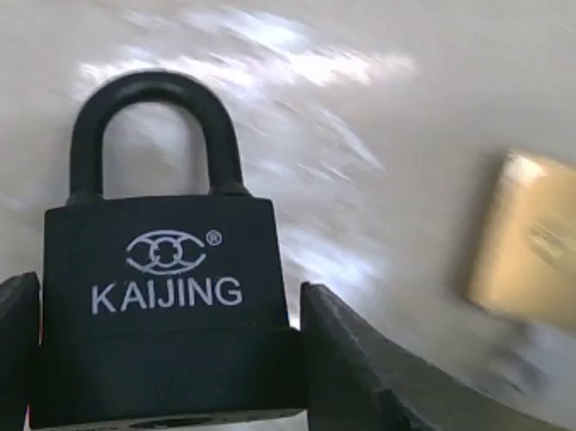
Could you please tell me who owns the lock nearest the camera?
I'm sorry, but the photo doesn't show who owns it.

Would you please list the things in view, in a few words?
Black padlock, blurry gold-coloured block, dark gripper fingers, shiny pale surface.

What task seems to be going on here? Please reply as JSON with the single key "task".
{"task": "gripping or picking up a padlock"}

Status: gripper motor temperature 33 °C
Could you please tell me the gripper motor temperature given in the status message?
The gripper motor temperature is 33 °C.

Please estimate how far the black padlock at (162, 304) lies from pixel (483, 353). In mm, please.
approx. 122 mm

